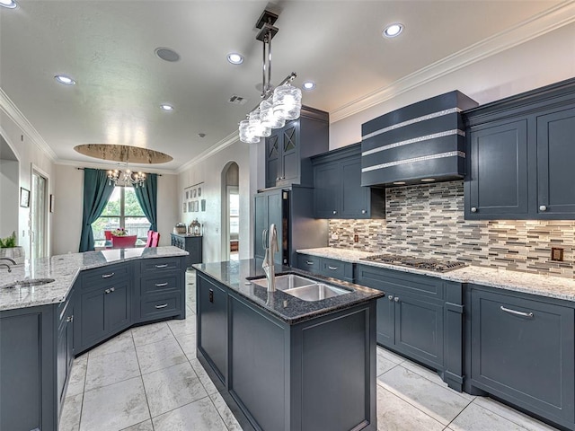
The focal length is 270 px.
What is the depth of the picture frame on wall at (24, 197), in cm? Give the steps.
Edge pixels: (25, 188), (24, 208)
Real size: about 32.2 cm
Apparent size = sqrt((25 - 24)^2 + (208 - 188)^2) = 20 px
Depth = focal length * real size / apparent size = 270 * 32.2 / 20 = 434.7 cm
